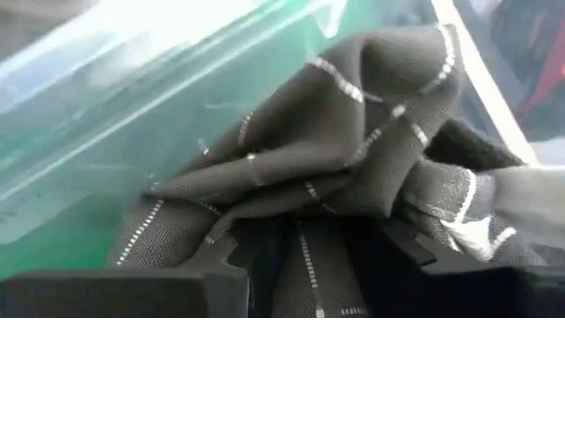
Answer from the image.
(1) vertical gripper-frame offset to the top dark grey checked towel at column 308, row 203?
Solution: up 0.6 inches
